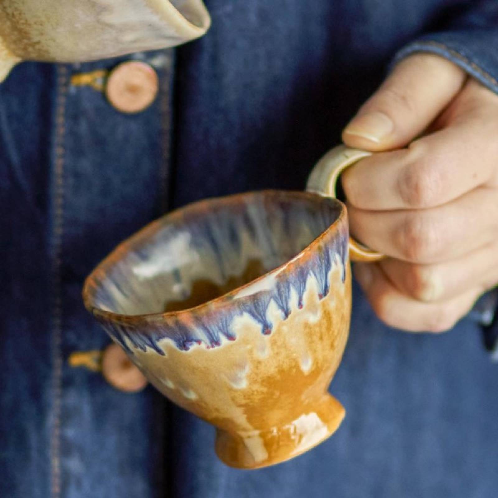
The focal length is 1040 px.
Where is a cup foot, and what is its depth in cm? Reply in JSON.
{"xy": [281, 438], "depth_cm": 33.0}
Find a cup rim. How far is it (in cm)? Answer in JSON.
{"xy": [173, 214], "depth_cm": 36.0}
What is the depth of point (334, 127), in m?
0.40
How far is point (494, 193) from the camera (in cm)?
34.5
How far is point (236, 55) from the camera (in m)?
0.38
